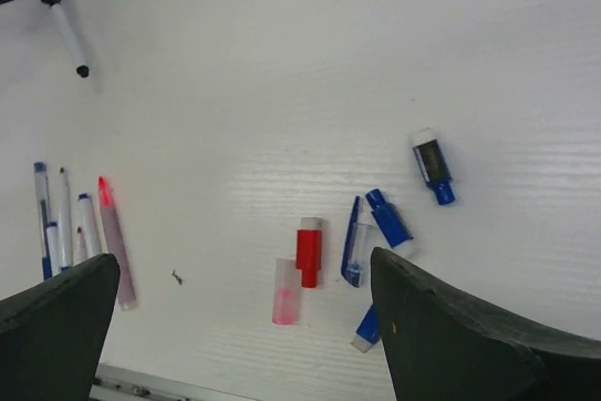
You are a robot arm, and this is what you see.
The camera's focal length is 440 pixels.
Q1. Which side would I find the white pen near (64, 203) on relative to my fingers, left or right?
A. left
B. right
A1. A.

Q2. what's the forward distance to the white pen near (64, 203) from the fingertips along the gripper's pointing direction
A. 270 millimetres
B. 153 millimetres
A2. B.

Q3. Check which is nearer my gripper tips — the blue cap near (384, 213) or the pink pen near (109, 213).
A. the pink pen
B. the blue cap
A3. B.

